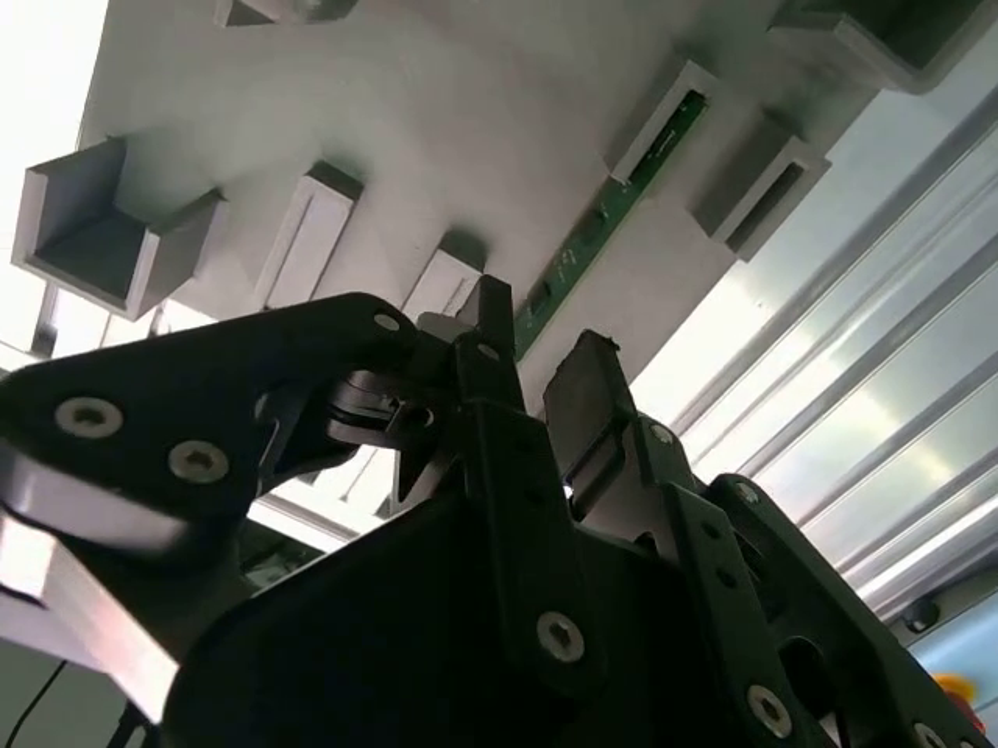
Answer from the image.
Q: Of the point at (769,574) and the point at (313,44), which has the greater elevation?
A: The one that's higher is the point at (769,574).
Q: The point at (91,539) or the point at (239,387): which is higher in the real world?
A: Of the point at (91,539) and the point at (239,387), the point at (91,539) is higher.
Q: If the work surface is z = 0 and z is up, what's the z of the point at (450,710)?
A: The point at (450,710) is 168 millimeters above the work surface.
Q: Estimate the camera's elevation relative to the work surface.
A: The camera is 199 millimeters above the work surface.
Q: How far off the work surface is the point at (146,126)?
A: Relative to the work surface, the height of the point at (146,126) is 0 millimeters.
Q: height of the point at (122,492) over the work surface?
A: Measured up from the work surface, the point at (122,492) is at 156 millimeters.
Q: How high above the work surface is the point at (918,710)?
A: Measured up from the work surface, the point at (918,710) is at 155 millimeters.
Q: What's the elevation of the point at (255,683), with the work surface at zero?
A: Measured up from the work surface, the point at (255,683) is at 170 millimeters.
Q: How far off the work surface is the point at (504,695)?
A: The point at (504,695) is 167 millimeters above the work surface.
